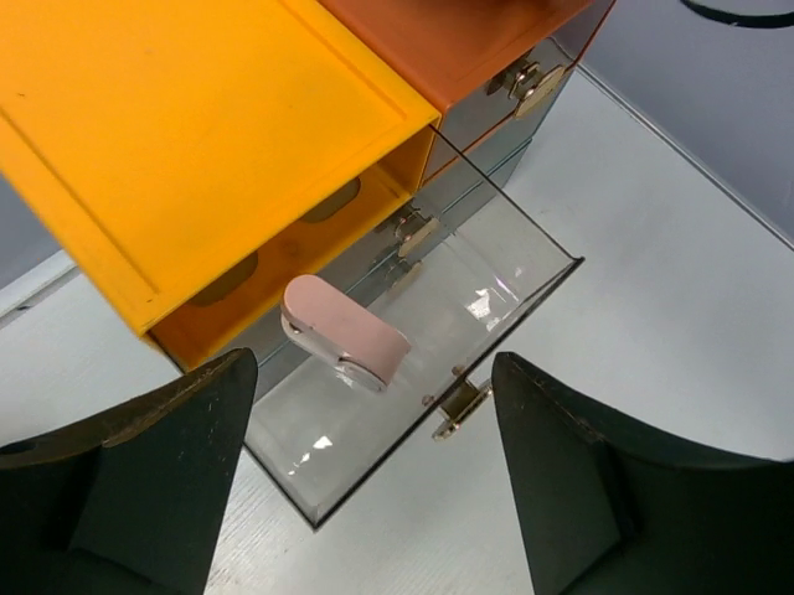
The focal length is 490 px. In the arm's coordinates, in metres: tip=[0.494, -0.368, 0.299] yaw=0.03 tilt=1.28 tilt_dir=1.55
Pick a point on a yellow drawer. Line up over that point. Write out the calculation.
Yellow drawer: pixel (175, 130)
Spot straight below the gripper: (330, 449)
Gap right in the picture ≈ -0.082 m
Gap up in the picture ≈ 0.103 m
Picture right, in the arm's axes = (cos(yaw), sin(yaw)) = (cos(0.03), sin(0.03)) = (1.000, 0.030)
Picture up, in the arm's axes = (-sin(yaw), cos(yaw)) = (-0.030, 1.000)
Move = gap right × picture right + gap up × picture up = -0.082 × (1.000, 0.030) + 0.103 × (-0.030, 1.000) = (-0.085, 0.101) m
Target = tip + move = (0.494, -0.368) + (-0.085, 0.101) = (0.409, -0.267) m
Length of the move = √((-0.085)² + 0.101²) = 0.132 m
Lined up already (within 0.02 m)? 0.132 ≥ 0.02, so no
